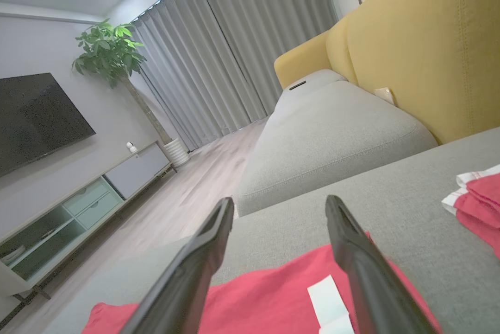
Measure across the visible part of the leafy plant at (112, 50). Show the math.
Actual span ≈ 80.3 cm
Edge pixels: (77, 71), (133, 39)
Span in pixels = √((133 − 77)² + (71 − 39)²) = 64 px
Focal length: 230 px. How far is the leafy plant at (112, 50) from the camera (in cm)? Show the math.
Depth = focal length × actual span / span in pixels = 230 × 80.3 / 64 = 288.6 cm
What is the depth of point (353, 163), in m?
0.565
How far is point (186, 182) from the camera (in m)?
2.472
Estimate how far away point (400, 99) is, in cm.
73.5
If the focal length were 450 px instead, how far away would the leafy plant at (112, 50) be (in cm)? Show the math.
Depth = focal length × actual span / span in pixels = 450 × 80.3 / 64 = 564.6 cm
